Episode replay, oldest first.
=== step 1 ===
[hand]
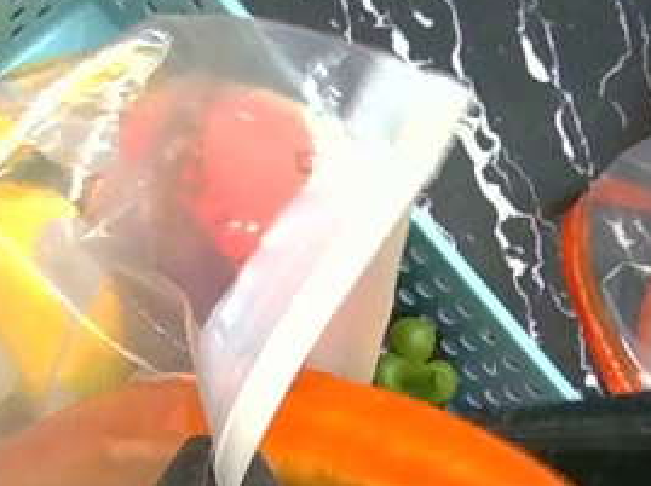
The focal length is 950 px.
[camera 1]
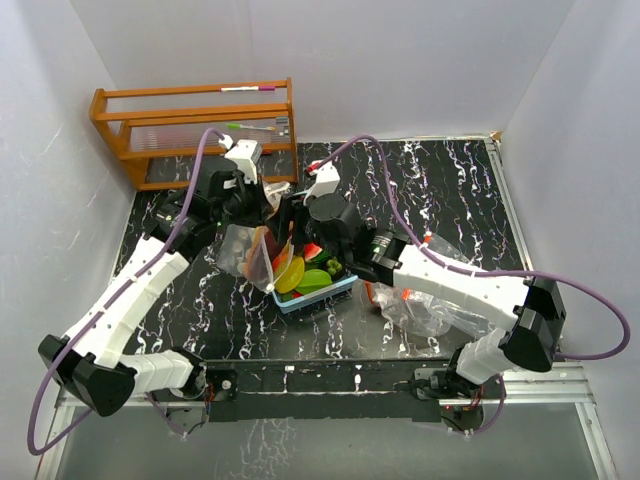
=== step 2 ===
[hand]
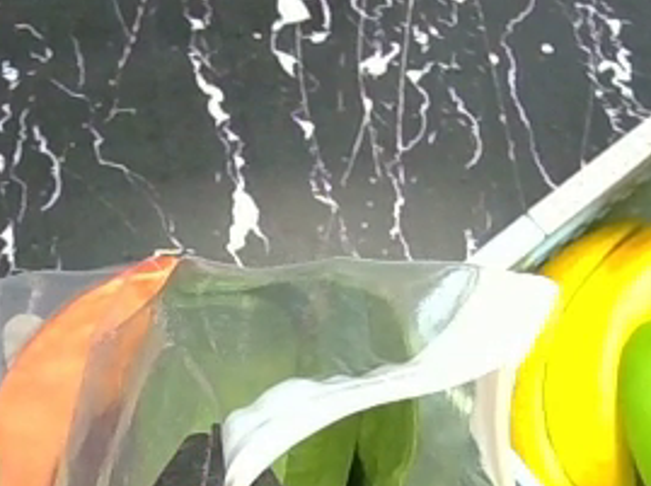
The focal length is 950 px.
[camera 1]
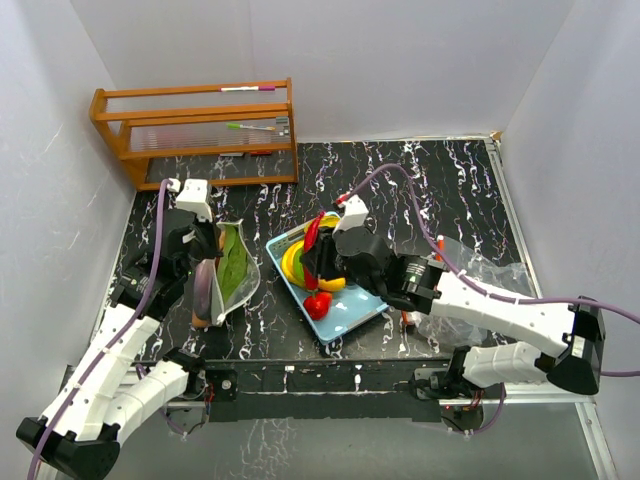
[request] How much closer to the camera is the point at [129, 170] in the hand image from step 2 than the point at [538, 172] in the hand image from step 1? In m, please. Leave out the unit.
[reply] 0.084
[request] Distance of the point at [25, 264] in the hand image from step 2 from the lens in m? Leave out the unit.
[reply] 0.395
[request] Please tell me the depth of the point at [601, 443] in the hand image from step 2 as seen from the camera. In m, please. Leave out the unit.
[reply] 0.334
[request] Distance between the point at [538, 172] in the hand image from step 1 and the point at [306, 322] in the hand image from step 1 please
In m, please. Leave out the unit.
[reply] 0.386
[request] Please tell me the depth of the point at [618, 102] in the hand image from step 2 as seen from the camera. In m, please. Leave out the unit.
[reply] 0.464
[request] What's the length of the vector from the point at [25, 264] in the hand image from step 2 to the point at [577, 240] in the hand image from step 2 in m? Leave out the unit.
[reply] 0.227
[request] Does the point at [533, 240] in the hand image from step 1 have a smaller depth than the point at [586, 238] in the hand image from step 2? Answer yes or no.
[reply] no
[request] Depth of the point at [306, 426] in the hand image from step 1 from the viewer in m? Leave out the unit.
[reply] 0.149
